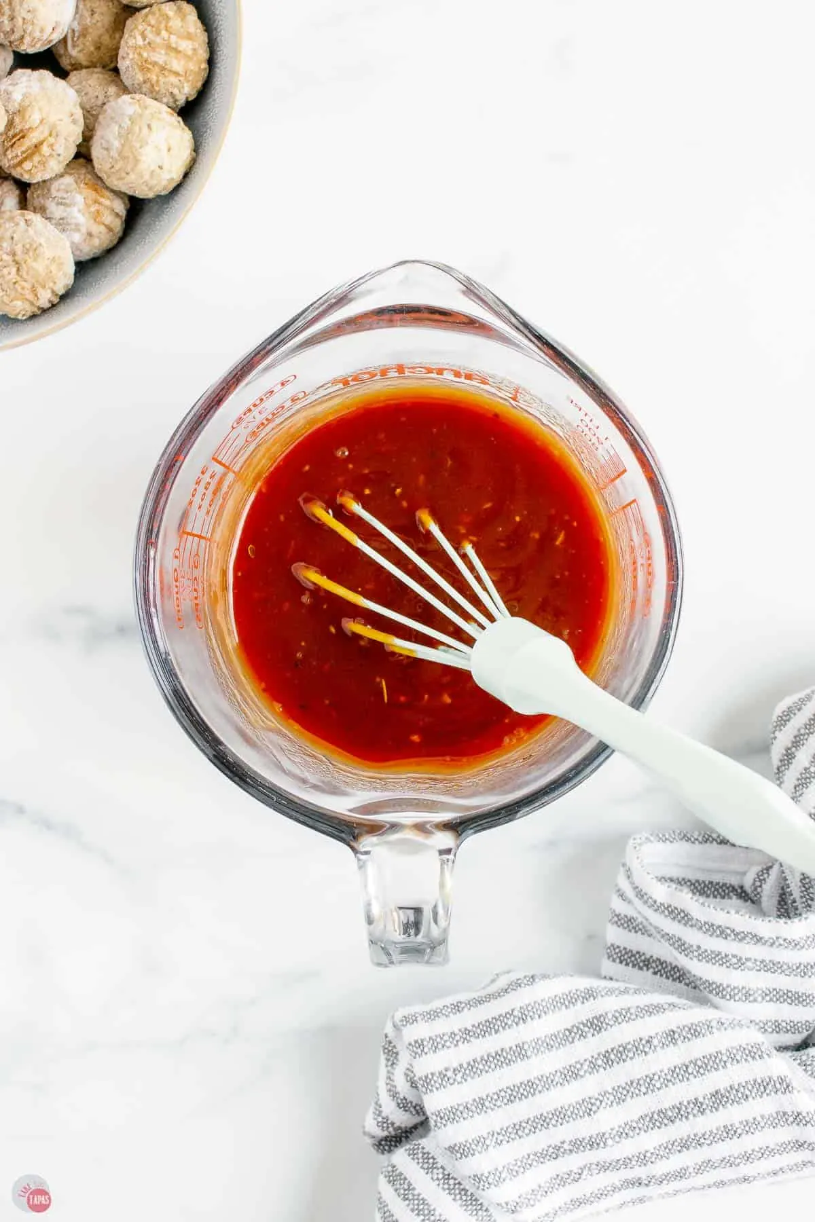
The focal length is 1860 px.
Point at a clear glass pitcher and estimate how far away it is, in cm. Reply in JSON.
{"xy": [204, 540], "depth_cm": 53.2}
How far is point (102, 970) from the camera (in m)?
0.57
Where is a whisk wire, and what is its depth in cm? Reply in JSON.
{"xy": [390, 641], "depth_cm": 49.8}
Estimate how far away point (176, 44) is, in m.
0.51
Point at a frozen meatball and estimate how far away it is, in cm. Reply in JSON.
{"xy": [140, 146], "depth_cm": 50.4}
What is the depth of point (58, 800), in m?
0.56
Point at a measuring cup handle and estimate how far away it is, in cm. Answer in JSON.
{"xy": [407, 893], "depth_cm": 49.8}
